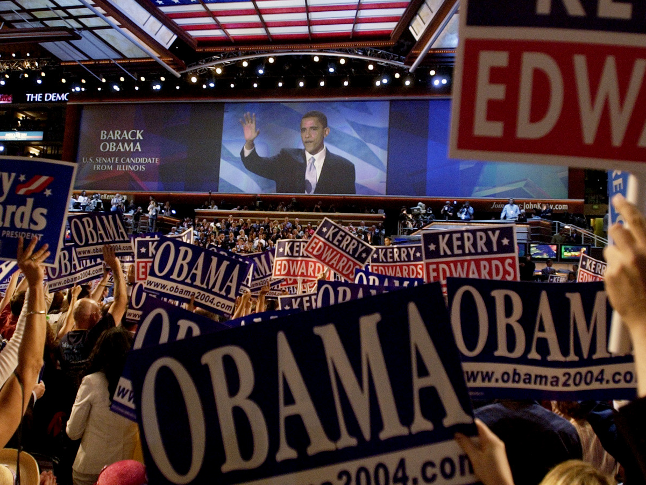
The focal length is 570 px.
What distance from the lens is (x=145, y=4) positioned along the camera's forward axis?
65.4 feet

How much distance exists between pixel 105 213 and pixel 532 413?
14.2 ft

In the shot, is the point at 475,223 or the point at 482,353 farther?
the point at 475,223

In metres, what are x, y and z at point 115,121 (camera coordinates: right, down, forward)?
(-10.48, -6.13, 29.05)

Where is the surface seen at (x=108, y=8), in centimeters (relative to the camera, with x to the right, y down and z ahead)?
(-725, -791, 1944)

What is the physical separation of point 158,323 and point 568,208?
2465 cm

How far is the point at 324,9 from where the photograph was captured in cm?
2036

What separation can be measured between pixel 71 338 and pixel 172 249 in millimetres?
940

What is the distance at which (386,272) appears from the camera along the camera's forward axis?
590 cm

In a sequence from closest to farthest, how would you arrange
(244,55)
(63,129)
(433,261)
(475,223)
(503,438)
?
(503,438) < (433,261) < (475,223) < (244,55) < (63,129)

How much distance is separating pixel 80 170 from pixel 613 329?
3077 cm

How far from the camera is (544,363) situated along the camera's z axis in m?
2.44

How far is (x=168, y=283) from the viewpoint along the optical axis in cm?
435

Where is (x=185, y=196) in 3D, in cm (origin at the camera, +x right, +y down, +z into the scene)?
(-666, -222, 2771)

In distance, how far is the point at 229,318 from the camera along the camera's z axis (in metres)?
4.92

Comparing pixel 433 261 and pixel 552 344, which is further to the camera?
pixel 433 261

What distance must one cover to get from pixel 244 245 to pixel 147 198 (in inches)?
432

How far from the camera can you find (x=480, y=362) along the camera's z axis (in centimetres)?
248

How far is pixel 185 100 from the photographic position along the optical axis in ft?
92.4

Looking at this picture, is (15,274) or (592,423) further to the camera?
(15,274)

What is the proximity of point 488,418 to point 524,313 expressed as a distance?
48 centimetres

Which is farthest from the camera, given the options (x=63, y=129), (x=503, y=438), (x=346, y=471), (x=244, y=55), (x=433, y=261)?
(x=63, y=129)

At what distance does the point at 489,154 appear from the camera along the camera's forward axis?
4.10 ft
